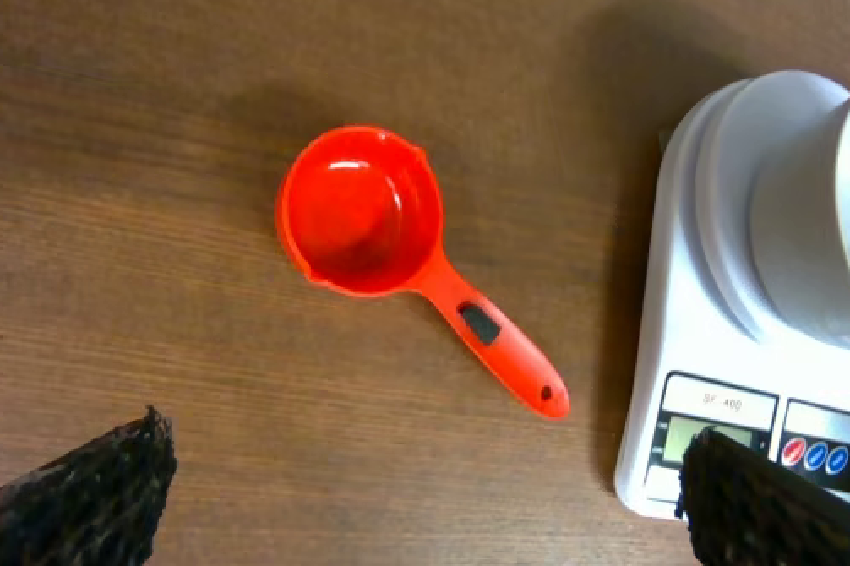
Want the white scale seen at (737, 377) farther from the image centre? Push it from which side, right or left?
left
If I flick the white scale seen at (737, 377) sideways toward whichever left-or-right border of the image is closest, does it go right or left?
right
